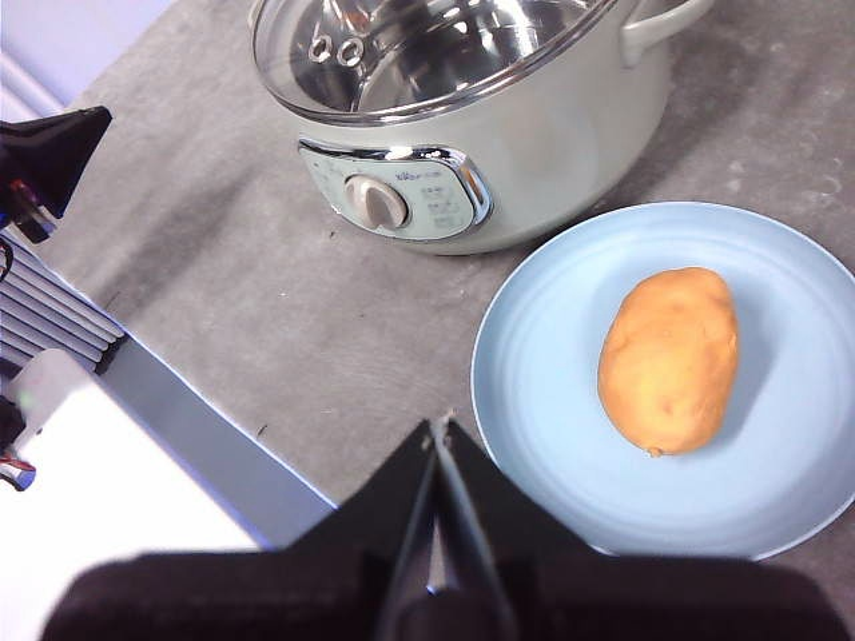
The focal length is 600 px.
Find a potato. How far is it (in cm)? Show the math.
Location: (668, 358)
Edge pixels: (668, 270), (668, 454)
Apparent size = 454 - 270 = 184 px
Actual size ~ 8.8 cm
Depth = focal length * actual size / apparent size = 600 * 8.8 / 184 = 28.7 cm
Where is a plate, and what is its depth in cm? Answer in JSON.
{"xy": [548, 387], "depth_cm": 34.2}
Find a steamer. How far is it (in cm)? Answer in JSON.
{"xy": [535, 148], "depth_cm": 31.7}
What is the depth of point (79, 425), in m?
0.459
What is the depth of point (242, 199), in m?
0.523
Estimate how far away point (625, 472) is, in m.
0.307
